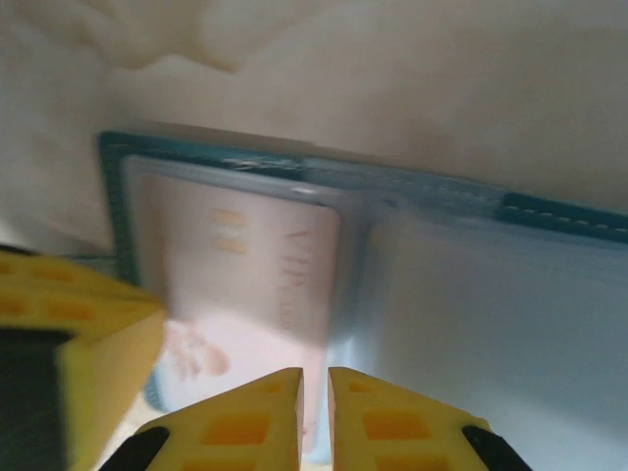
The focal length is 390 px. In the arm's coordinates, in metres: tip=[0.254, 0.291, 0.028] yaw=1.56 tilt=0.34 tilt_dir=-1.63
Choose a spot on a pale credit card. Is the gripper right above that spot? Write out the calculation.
Pale credit card: at (240, 262)
Going straight down, the gripper lands at: (334, 347)
Gap right in the picture ≈ -0.026 m
Gap up in the picture ≈ 0.023 m
Picture right, in the arm's axes = (cos(yaw), sin(yaw)) = (cos(1.56), sin(1.56)) = (0.011, 1.000)
Picture up, in the arm's axes = (-sin(yaw), cos(yaw)) = (-1.000, 0.011)
Move = gap right × picture right + gap up × picture up = -0.026 × (0.011, 1.000) + 0.023 × (-1.000, 0.011) = (-0.023, -0.026) m
Target = tip + move = (0.254, 0.291) + (-0.023, -0.026) = (0.231, 0.265) m
Distance to move = √((-0.023)² + (-0.026)²) = 0.035 m
Lined up (within 0.02 m)? 0.035 ≥ 0.02, so no
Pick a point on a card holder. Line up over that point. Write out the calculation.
Card holder: at (474, 294)
Going straight down, the gripper lands at: (334, 347)
Gap right in the picture ≈ 0.033 m
Gap up in the picture ≈ 0.021 m
Picture right, in the arm's axes = (cos(yaw), sin(yaw)) = (cos(1.56), sin(1.56)) = (0.011, 1.000)
Picture up, in the arm's axes = (-sin(yaw), cos(yaw)) = (-1.000, 0.011)
Move = gap right × picture right + gap up × picture up = 0.033 × (0.011, 1.000) + 0.021 × (-1.000, 0.011) = (-0.021, 0.033) m
Target = tip + move = (0.254, 0.291) + (-0.021, 0.033) = (0.233, 0.324) m
Distance to move = √((-0.021)² + 0.033²) = 0.039 m
Lined up already (within 0.02 m)? 0.039 ≥ 0.02, so no
